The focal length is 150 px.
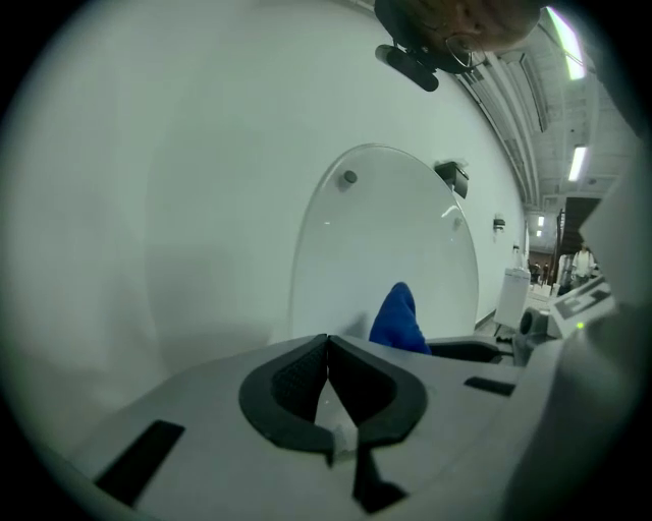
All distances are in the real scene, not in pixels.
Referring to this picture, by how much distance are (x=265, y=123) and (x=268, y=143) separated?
0.073 m

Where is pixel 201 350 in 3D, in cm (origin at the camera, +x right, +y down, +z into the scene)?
(-34.7, 25.2, 32.1)

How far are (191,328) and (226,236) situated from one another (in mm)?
263

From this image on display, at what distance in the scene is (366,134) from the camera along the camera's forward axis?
17.66 inches

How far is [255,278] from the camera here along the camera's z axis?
375 millimetres

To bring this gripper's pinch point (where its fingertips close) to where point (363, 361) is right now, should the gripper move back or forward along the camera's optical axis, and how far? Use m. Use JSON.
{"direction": "back", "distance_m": 0.041}

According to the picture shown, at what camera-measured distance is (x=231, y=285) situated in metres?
0.353

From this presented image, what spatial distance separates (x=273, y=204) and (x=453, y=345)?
44.4 centimetres

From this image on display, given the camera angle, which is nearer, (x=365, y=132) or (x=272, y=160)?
(x=272, y=160)

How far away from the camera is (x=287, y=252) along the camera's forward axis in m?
0.407

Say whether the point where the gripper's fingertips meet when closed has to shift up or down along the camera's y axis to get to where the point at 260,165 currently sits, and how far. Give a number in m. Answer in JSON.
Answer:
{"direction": "up", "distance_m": 0.312}

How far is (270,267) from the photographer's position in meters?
0.392

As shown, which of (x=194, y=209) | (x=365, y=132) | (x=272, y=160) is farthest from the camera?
(x=365, y=132)

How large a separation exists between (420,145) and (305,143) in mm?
549

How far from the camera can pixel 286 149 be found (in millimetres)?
373

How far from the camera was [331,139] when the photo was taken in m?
0.412

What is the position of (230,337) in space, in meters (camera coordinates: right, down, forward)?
(-0.256, 0.207, 0.349)

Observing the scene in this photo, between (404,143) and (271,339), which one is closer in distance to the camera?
(271,339)

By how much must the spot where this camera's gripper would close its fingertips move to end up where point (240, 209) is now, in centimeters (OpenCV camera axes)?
(-22.8, -18.7, 24.7)

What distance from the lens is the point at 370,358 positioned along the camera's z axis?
6.9cm

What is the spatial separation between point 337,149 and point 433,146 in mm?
571

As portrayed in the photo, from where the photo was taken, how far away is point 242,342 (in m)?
0.362

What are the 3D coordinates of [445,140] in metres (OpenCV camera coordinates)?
(0.687, -0.690, 0.611)

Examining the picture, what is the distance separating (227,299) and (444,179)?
953 millimetres

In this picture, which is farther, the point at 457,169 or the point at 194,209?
the point at 457,169

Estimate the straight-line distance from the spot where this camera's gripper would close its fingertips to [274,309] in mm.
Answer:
325

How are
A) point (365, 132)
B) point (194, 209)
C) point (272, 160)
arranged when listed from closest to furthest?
point (194, 209)
point (272, 160)
point (365, 132)
